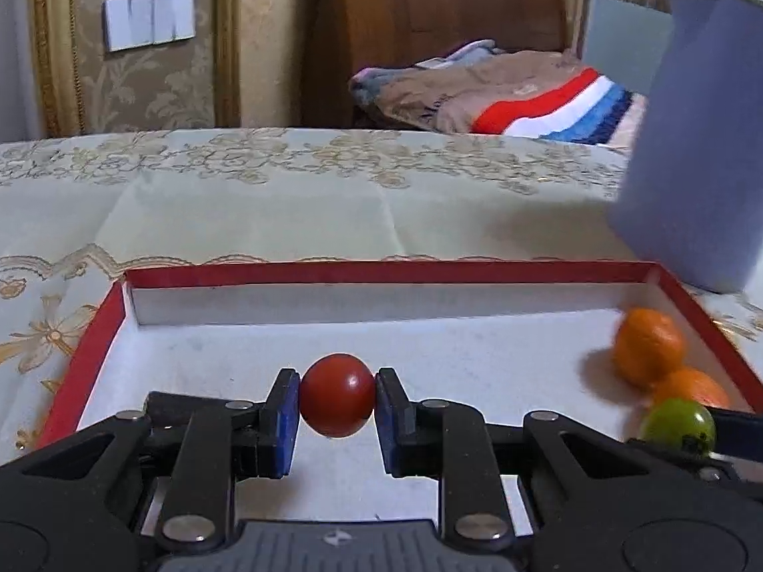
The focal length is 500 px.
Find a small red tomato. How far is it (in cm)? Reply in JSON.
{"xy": [339, 385], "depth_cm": 13.5}
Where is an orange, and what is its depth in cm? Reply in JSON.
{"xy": [649, 346], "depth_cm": 21.5}
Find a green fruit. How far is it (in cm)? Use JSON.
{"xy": [679, 424], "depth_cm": 14.8}
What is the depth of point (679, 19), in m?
0.28
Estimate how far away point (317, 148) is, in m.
0.48
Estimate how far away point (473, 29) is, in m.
1.47
